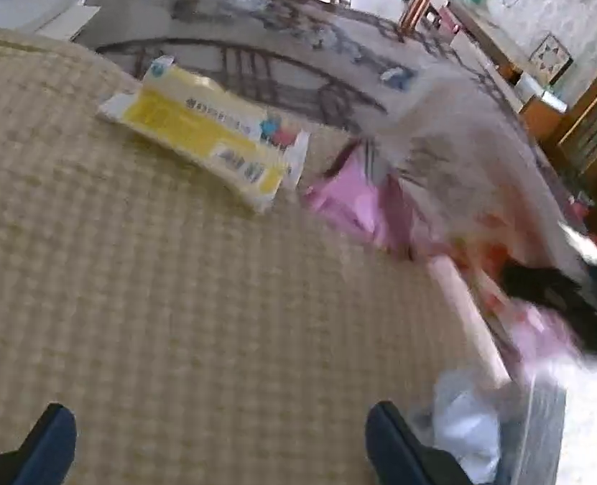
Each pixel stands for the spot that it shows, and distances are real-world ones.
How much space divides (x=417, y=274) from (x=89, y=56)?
29.6cm

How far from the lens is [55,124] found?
24.8 cm

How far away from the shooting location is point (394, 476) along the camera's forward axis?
3.65 inches

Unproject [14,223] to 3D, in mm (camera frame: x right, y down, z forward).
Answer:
(-151, -14, 202)

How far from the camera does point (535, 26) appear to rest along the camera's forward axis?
8.708 feet

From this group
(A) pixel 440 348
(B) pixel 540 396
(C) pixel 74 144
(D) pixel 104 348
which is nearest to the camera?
(D) pixel 104 348

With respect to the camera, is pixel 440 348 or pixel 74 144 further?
pixel 440 348

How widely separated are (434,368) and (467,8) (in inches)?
141.04

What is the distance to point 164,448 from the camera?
17.8 centimetres

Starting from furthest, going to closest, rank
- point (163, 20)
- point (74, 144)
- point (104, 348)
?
1. point (163, 20)
2. point (74, 144)
3. point (104, 348)

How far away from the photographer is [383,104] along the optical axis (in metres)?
0.454

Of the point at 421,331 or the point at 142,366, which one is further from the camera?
the point at 421,331

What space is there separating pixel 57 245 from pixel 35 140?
0.247 feet

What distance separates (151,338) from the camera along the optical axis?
208mm

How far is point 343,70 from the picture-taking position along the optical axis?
47.3 cm

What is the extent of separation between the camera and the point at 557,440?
20.5 centimetres

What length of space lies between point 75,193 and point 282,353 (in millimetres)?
151

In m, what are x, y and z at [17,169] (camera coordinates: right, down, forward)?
(-0.157, -0.047, 0.214)

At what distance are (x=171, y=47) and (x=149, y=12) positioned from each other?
0.270ft

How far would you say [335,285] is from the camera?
10.80 inches

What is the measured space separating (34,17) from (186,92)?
174 millimetres

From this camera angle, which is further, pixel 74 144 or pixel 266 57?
pixel 266 57

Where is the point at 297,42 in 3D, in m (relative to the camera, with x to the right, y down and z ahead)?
(0.006, -0.231, 0.477)
